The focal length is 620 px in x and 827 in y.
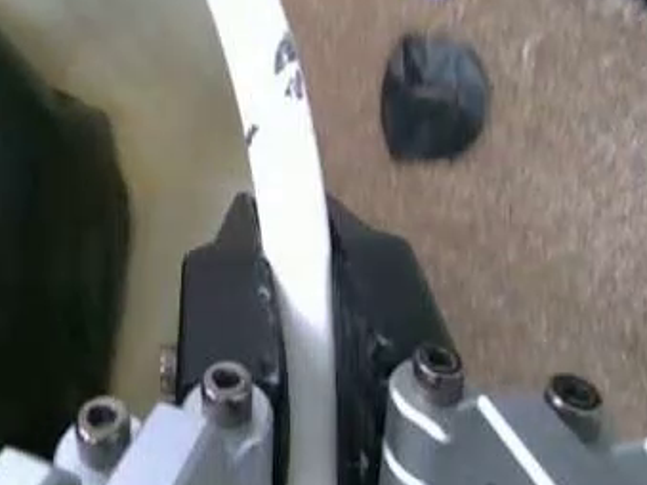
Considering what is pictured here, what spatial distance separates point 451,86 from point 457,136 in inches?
0.96

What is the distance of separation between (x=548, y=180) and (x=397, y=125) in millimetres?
91

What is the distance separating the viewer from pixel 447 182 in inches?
15.74

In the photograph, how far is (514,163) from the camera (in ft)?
1.310

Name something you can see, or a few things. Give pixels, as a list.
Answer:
- bin (182, 10)

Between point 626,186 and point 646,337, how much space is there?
0.065 metres

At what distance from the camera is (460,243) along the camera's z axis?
1.291 ft

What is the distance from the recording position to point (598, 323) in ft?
1.248

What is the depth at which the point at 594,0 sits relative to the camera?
40.8cm

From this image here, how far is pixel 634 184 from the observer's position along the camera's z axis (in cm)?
39.2

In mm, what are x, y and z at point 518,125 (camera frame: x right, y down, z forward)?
(116, -54, 403)

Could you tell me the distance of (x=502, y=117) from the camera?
404 mm

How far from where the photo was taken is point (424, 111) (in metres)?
0.407

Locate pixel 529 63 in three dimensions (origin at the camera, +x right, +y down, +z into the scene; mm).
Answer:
(124, -83, 408)

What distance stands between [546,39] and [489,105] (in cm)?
4.7
